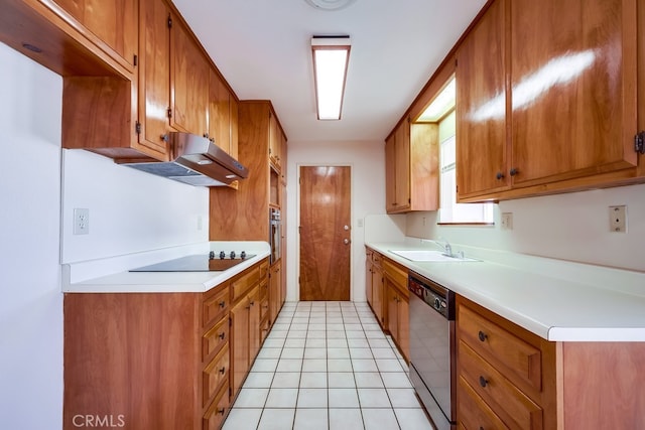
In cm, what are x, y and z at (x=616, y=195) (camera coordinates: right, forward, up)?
(117, 110, 8)

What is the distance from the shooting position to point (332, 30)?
1687mm

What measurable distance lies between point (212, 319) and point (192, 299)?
0.66 ft

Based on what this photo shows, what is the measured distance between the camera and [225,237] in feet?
8.72

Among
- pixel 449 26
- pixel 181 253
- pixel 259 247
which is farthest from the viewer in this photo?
pixel 259 247

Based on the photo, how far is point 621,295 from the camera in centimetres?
101

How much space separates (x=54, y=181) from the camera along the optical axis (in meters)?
1.17

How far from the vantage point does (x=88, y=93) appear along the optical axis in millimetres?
1208

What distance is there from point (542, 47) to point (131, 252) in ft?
7.32

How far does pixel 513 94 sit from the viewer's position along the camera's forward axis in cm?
129

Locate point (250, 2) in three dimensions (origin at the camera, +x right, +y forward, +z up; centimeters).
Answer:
(-38, 147, 113)

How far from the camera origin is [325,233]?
4.04m

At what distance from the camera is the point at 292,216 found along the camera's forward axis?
402cm

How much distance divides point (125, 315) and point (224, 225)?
151 centimetres

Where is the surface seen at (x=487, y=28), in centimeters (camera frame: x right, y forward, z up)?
(89, 148, 100)

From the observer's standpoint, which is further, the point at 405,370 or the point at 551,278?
the point at 405,370

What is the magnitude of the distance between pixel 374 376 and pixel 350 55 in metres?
2.34

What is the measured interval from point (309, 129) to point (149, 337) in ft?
9.50

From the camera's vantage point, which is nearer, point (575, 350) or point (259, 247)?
point (575, 350)

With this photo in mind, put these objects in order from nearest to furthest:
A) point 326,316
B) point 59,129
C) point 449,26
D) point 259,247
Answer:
1. point 59,129
2. point 449,26
3. point 259,247
4. point 326,316

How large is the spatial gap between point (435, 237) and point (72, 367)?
2.86 m

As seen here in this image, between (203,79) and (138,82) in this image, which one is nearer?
(138,82)

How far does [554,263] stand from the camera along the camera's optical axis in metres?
1.35
